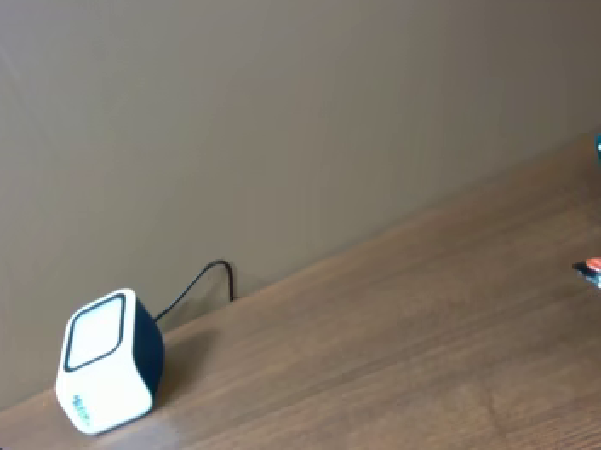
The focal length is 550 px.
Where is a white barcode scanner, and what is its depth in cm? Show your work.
Position in the image: (111, 350)
Opposite edges: (56, 389), (161, 336)
Apparent size = sqrt((161 - 56)**2 + (389 - 336)**2) = 118 px
True size ~ 11.5 cm
Distance = focal length * true size / apparent size = 550 * 11.5 / 118 = 53.6 cm
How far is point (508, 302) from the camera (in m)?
0.41
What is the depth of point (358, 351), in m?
0.45
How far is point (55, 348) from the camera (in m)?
0.69
